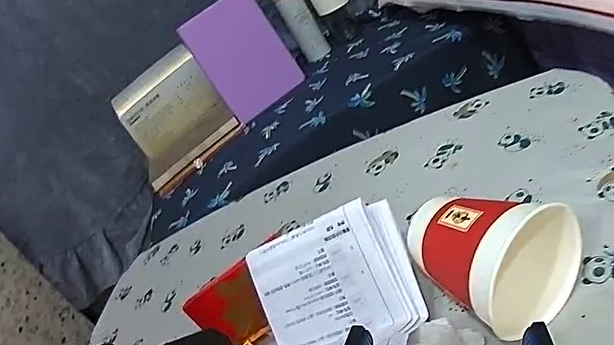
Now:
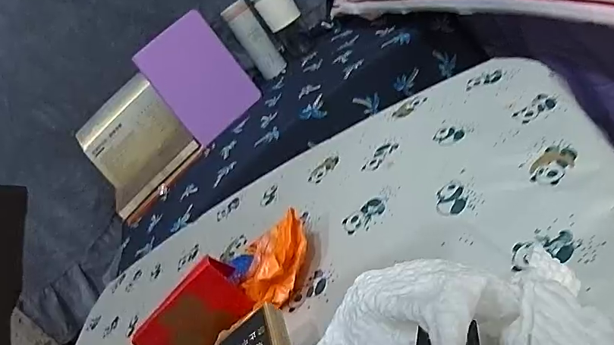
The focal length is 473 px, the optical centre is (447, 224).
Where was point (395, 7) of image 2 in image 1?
[448, 4]
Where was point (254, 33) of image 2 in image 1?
[301, 15]
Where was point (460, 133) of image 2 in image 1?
[526, 142]
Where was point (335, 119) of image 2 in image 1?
[382, 110]
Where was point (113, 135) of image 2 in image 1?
[150, 104]
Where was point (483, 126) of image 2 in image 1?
[548, 137]
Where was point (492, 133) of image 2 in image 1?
[558, 145]
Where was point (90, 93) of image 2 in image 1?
[130, 61]
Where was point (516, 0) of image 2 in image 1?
[579, 13]
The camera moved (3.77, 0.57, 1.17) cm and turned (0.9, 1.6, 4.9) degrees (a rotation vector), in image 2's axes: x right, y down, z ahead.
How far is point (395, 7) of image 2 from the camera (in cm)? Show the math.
Match in image 1: (448, 4)
Lens distortion: too large to triangulate
Depth by eye ≈ 72.0 cm
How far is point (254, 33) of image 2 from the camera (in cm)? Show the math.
Match in image 1: (301, 15)
Lens distortion: too large to triangulate
Depth by eye ≈ 89.4 cm
